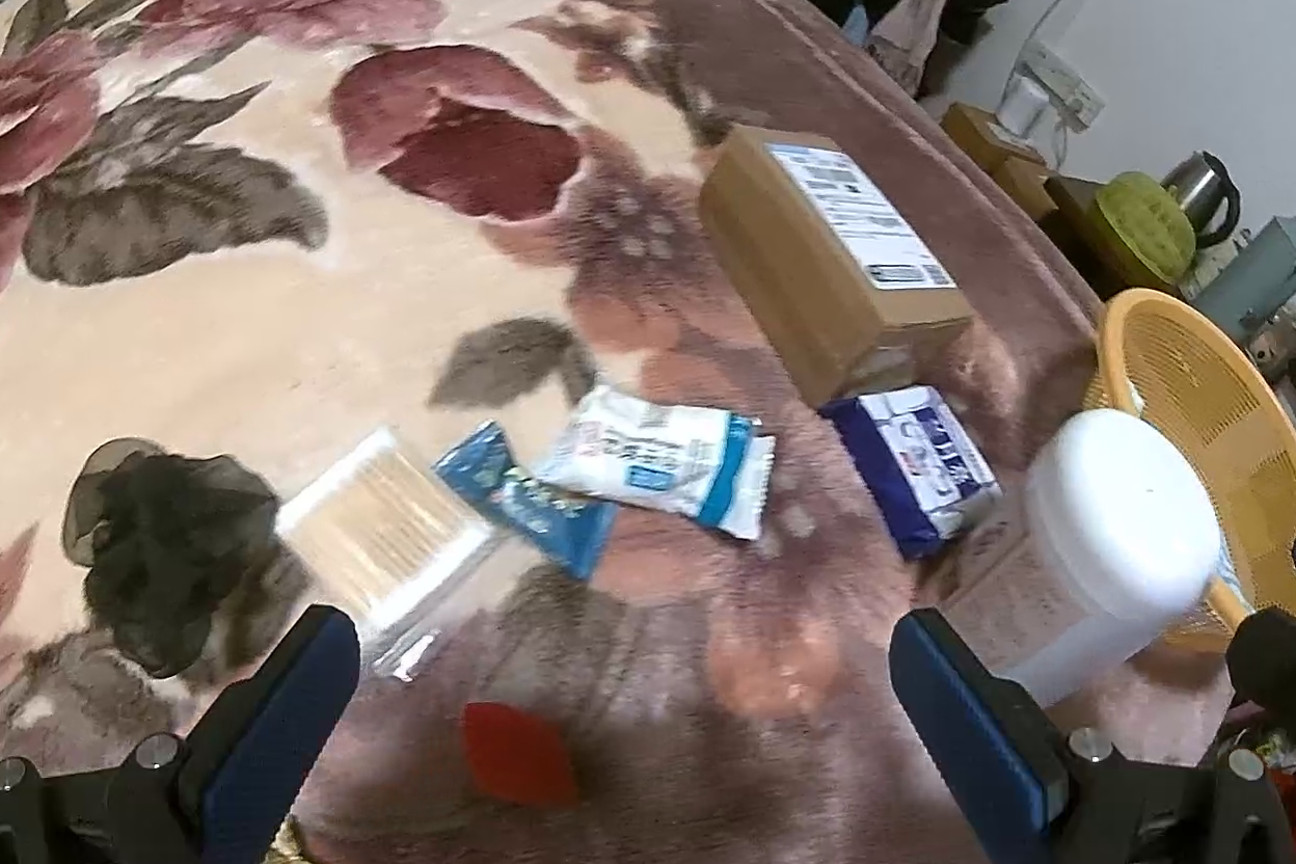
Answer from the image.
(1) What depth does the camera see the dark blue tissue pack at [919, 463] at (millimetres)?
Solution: 325
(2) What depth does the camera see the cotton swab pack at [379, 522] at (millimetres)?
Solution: 248
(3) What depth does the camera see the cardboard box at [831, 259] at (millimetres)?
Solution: 321
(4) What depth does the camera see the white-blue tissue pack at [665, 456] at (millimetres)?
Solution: 272
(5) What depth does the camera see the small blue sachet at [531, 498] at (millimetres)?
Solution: 266
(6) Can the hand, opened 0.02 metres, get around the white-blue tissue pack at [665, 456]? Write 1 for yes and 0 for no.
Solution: 0
